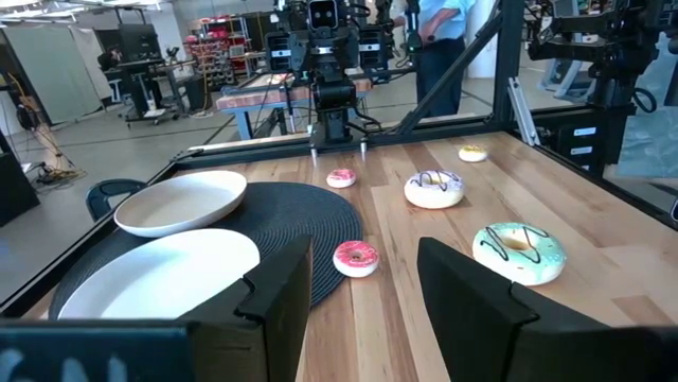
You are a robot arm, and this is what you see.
### Would the green-cream donut at 518,252 be farther from the viewpoint than the dark round mat at 317,216?
Nope

### Depth reading at the larger pink donut at 356,264? Tell me briefly.
35.7 centimeters or so.

### How far is pixel 652,163 to the dark round mat at 317,216? Tell me briefly.
Looks like 193.9 centimeters.

### distance camera pixel 358,274
Answer in a sentence.
Its depth is about 35.7 centimeters.

### Of the two, pixel 270,206 and pixel 436,227, which one is farther back? Answer in a sentence.
I think pixel 270,206.

